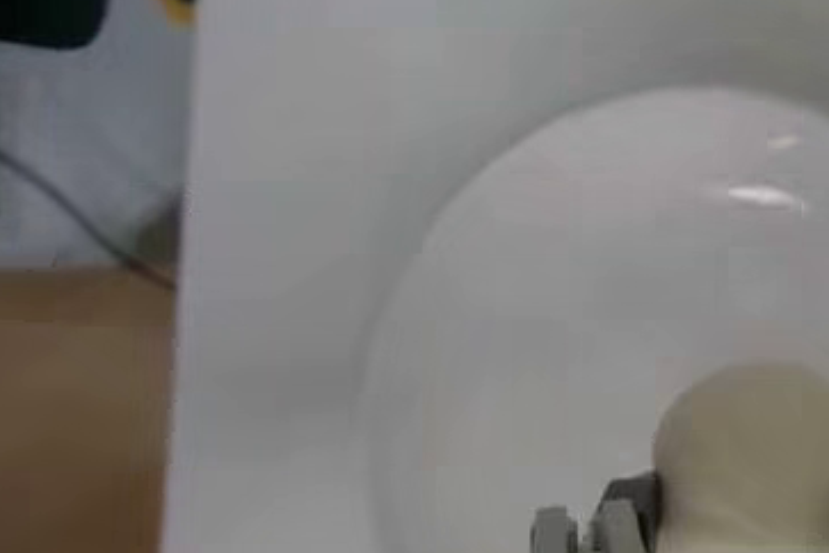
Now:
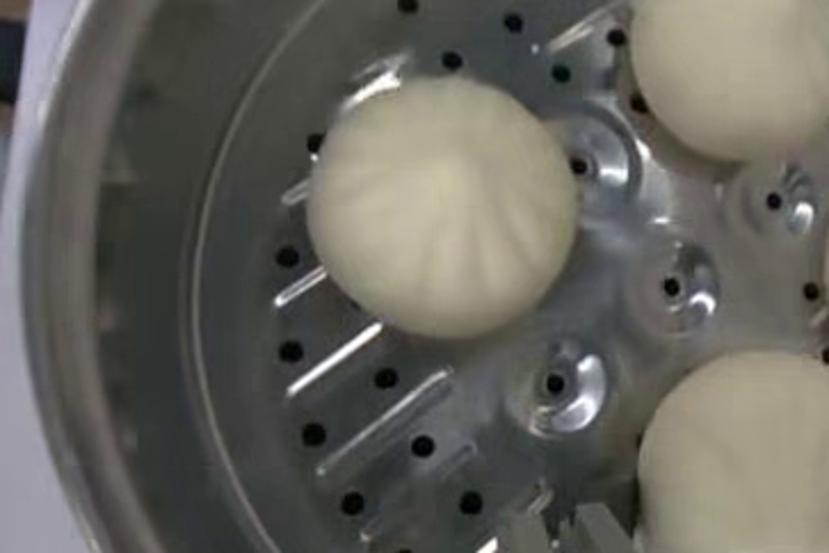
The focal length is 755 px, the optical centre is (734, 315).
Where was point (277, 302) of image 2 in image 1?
out of view
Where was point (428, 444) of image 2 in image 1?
out of view
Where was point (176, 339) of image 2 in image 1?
out of view
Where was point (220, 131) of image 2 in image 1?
out of view
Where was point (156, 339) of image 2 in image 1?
out of view
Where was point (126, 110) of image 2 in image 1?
out of view
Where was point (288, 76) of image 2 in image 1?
out of view
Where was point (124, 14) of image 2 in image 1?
out of view
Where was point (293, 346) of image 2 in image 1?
out of view
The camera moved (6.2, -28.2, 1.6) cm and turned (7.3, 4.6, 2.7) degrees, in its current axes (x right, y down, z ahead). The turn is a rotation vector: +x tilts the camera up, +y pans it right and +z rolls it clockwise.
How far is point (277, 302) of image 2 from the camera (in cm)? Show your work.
Match in image 1: out of view, so can't triangulate
Estimated depth ≈ 21.6 cm
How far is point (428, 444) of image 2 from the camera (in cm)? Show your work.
Match in image 1: out of view, so can't triangulate
Estimated depth ≈ 22.7 cm
